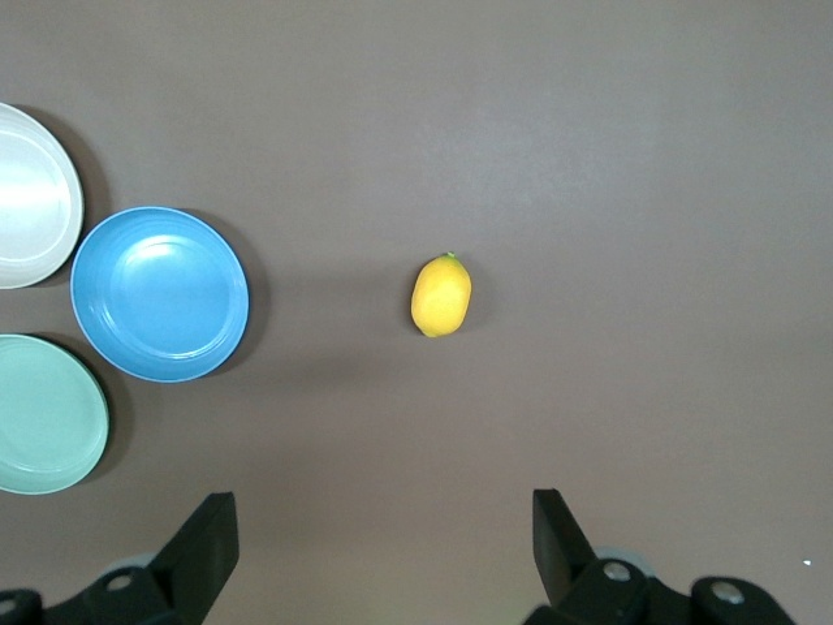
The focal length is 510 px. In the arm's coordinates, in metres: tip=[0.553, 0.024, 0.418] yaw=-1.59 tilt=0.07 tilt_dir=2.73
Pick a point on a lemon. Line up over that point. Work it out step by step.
Lemon: pixel (440, 298)
Where the gripper would land: (416, 304)
Error right in the image ≈ 0.026 m
Error up in the image ≈ 0.007 m
Image right, in the arm's axes = (cos(yaw), sin(yaw)) = (cos(-1.59), sin(-1.59)) = (-0.019, -1.000)
Image up, in the arm's axes = (-sin(yaw), cos(yaw)) = (1.000, -0.019)
Move = error right × image right + error up × image up = 0.026 × (-0.019, -1.000) + 0.007 × (1.000, -0.019) = (0.007, -0.026) m
Target = tip + move = (0.553, 0.024) + (0.007, -0.026) = (0.560, -0.002) m
Distance to move = √(0.007² + (-0.026)²) = 0.027 m
Lined up to begin with (within 0.02 m)? 0.027 ≥ 0.02, so no
